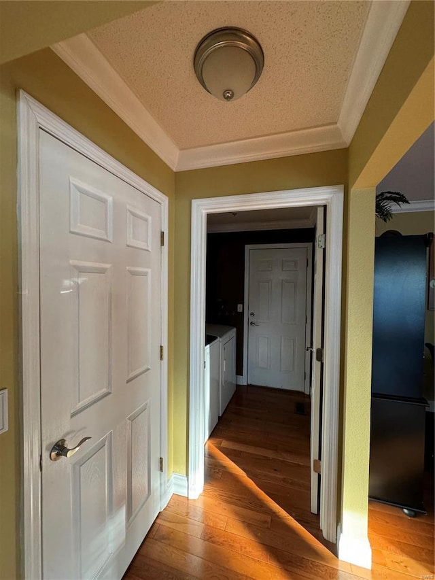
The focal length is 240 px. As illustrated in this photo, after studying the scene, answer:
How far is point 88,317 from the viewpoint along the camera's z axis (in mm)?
996

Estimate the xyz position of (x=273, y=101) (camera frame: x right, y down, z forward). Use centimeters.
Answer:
(27, -90, 117)

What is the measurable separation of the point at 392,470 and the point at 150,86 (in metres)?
2.66

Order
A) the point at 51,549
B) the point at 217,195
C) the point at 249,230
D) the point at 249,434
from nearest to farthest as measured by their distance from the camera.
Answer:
the point at 51,549 → the point at 217,195 → the point at 249,434 → the point at 249,230

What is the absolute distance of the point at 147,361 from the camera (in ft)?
4.66

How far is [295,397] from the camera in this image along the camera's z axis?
3.25 metres

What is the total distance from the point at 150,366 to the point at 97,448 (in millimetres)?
474

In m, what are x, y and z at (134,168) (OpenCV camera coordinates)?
(-0.44, -0.64, 1.29)

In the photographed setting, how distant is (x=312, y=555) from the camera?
1347 mm

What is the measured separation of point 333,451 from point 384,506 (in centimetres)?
79

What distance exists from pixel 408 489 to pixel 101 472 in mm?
1946

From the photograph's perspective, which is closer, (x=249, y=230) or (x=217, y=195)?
(x=217, y=195)

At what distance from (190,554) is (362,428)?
1160 mm

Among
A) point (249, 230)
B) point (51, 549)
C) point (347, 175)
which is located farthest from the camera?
point (249, 230)

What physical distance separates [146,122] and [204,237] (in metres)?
0.72

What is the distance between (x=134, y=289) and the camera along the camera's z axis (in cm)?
130

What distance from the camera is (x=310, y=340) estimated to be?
3.15m

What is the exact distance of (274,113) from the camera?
1.25 meters

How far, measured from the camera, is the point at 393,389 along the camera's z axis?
1650 mm

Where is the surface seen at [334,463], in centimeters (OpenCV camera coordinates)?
(67, 99, 140)

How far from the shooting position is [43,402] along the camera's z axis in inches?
31.9

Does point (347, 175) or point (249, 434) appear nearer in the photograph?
point (347, 175)

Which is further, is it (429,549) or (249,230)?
(249,230)
